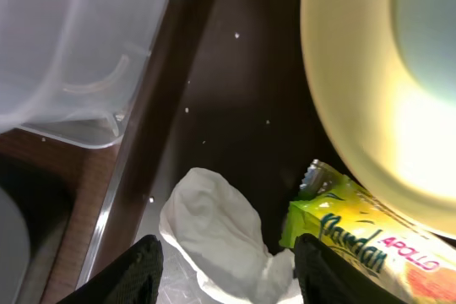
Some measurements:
tool tip to the yellow plate near (x=410, y=140), distance please
Answer: 10.2 centimeters
